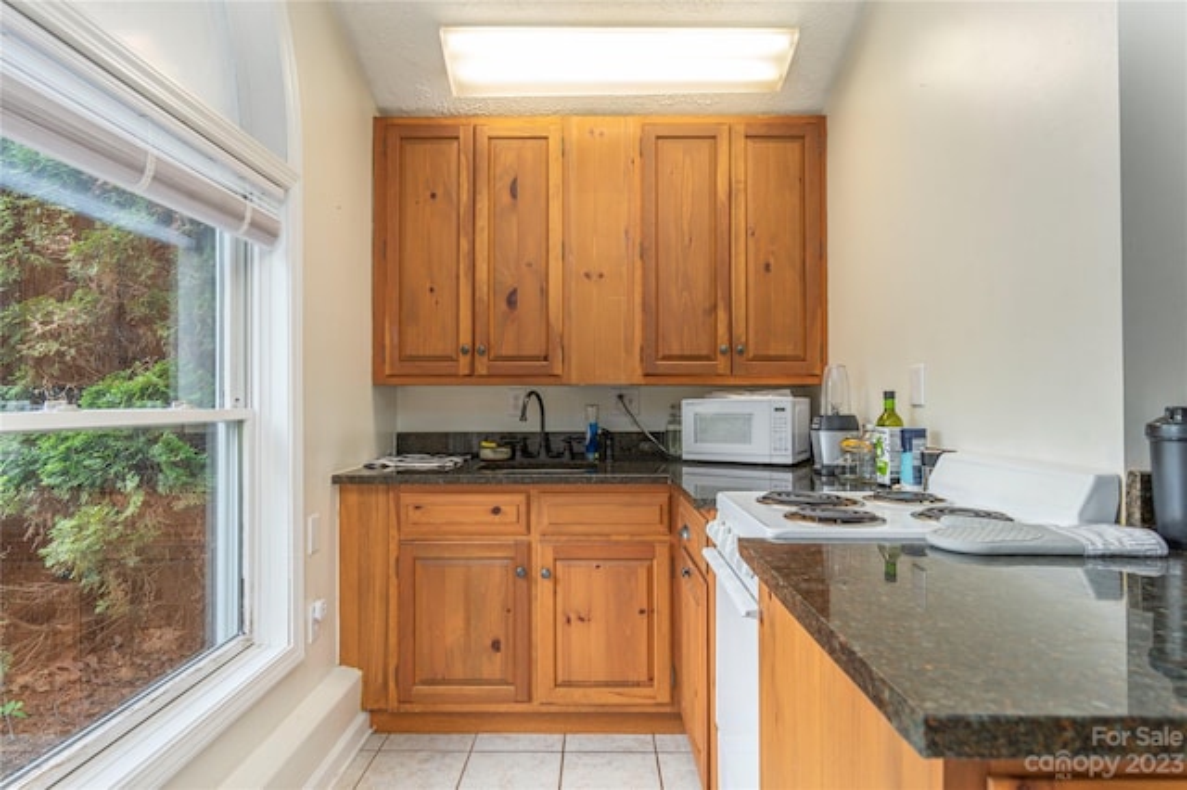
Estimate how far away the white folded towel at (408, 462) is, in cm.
227.7
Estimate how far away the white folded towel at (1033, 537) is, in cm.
84.4
